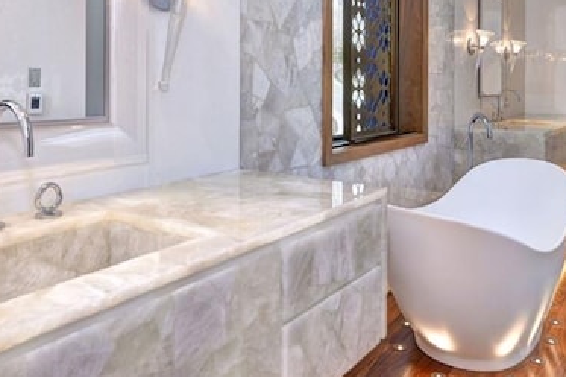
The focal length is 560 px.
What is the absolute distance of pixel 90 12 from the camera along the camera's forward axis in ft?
5.41

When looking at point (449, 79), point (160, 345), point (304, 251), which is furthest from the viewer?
point (449, 79)

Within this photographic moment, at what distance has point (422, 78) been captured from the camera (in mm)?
3578

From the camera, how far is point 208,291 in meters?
1.13

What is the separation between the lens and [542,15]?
576 centimetres

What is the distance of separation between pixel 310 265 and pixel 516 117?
15.0ft

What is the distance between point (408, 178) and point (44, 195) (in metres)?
2.45

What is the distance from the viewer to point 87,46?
1655 millimetres

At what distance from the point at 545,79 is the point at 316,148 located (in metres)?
4.23

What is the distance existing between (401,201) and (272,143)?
938 mm

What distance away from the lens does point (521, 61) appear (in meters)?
5.56

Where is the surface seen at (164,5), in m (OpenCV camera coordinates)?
(-0.39, -0.61, 1.83)

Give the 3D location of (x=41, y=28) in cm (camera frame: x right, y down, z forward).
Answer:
(-67, -44, 154)

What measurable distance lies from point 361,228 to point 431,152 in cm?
230

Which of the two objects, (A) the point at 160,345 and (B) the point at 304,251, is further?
(B) the point at 304,251

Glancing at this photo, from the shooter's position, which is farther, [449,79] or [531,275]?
[449,79]

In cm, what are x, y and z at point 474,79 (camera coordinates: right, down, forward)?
(155, -88, 439)

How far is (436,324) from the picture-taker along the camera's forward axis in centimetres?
220

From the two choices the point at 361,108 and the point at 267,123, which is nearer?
the point at 267,123

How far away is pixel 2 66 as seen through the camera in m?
1.45

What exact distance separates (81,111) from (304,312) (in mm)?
873

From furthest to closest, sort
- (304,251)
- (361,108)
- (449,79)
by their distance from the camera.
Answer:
(449,79)
(361,108)
(304,251)

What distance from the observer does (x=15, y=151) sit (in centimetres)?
149
